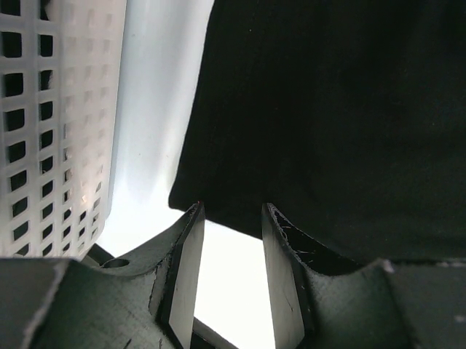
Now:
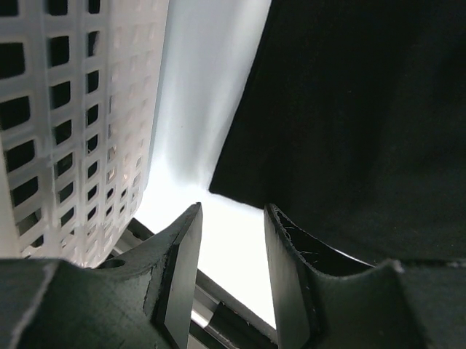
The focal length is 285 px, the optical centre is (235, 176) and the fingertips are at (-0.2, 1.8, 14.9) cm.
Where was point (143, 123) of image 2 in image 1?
[101, 152]
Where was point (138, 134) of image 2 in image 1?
[96, 161]
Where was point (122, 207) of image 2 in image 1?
[82, 229]
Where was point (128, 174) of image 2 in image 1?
[87, 198]
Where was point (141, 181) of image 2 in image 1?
[102, 207]
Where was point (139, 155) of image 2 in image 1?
[98, 181]
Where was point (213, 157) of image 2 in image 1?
[170, 179]
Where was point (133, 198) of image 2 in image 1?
[94, 223]
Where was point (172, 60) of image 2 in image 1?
[128, 100]
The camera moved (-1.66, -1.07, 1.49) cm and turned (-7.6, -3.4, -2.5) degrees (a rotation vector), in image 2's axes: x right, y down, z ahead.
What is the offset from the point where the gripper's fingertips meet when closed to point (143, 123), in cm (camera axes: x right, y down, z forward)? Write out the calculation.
In image 1: (101, 152)
Lens distortion: small
With the camera's turn undone = (101, 152) rotated by (7.6, 3.4, 2.5) degrees = (121, 109)
Parallax in x = 121 - 143 = -22 px
Pixels from centre = 121 - 235 = -114 px
Depth = (focal length × move right - pixels from centre × move ahead) / parallax = (285 × (-1.66) - (-114) × 1.49) / (-22) = (-473.1 - (-169.86)) / (-22) = -303.24 / (-22) = 13.8 cm
Right of the camera = (x - centre x) × depth / focal length = (143 - 235) × 13.8 / 285 = -4.5 cm
Down from the camera = (y - centre y) × depth / focal length = (123 - 176) × 13.8 / 285 = -2.6 cm
From the fingertips = (right, down, depth) - fingertips = (-4.5, -2.6, 13.8) - (-0.2, 1.8, 14.9) = (-4.3, -4.4, -1.1) cm
Between the fingers? no
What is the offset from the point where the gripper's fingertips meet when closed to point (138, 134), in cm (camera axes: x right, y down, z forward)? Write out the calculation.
In image 1: (96, 161)
Lens distortion: small
With the camera's turn undone = (96, 161) rotated by (7.6, 3.4, 2.5) degrees = (116, 118)
Parallax in x = 116 - 138 = -22 px
Pixels from centre = 116 - 235 = -119 px
Depth = (focal length × move right - pixels from centre × move ahead) / parallax = (285 × (-1.66) - (-119) × 1.49) / (-22) = (-473.1 - (-177.31)) / (-22) = -295.79 / (-22) = 13.4 cm
Right of the camera = (x - centre x) × depth / focal length = (138 - 235) × 13.4 / 285 = -4.6 cm
Down from the camera = (y - centre y) × depth / focal length = (134 - 176) × 13.4 / 285 = -2.0 cm
From the fingertips = (right, down, depth) - fingertips = (-4.6, -2.0, 13.4) - (-0.2, 1.8, 14.9) = (-4.4, -3.8, -1.5) cm
Between the fingers? no
